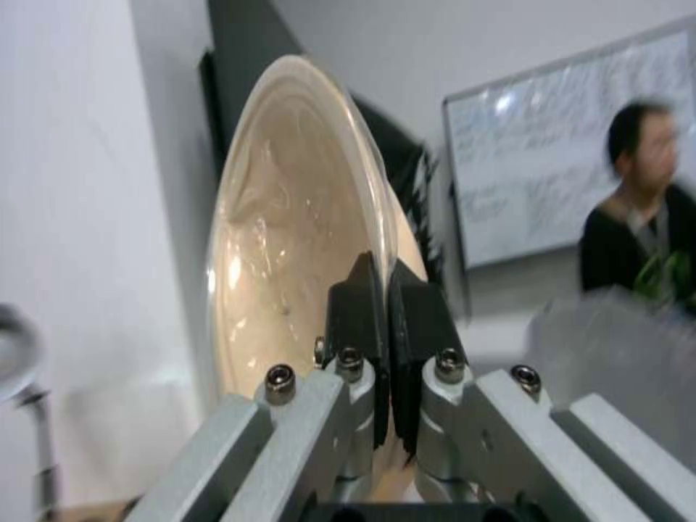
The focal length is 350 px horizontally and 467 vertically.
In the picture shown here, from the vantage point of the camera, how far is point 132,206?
2.688 feet

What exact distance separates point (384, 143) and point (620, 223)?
104.5 cm

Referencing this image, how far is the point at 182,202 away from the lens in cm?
87.2

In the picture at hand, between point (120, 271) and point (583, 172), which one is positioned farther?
point (583, 172)

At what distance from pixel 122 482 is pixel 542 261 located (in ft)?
8.186

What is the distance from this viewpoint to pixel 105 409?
0.874 m

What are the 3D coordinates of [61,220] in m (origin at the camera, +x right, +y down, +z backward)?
(-0.706, -0.081, -0.857)

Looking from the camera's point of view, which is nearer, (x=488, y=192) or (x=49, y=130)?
(x=49, y=130)

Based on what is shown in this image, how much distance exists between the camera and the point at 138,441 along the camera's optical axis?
821 mm

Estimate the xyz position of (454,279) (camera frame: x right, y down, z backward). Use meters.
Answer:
(0.746, 0.082, -2.507)

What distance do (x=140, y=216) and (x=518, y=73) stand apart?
233.6 centimetres

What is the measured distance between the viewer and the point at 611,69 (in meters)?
2.123

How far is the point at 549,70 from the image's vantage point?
2.189m

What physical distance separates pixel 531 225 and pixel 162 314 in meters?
2.195

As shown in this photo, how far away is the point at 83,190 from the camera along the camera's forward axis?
84.1cm

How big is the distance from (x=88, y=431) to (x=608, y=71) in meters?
2.830

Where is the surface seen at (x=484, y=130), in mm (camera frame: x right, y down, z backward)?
(885, -653, -2293)

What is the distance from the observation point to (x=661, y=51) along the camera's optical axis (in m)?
2.067

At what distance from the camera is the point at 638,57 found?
209.2 centimetres

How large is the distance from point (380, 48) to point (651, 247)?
1819 millimetres

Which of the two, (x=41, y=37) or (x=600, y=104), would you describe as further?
(x=600, y=104)
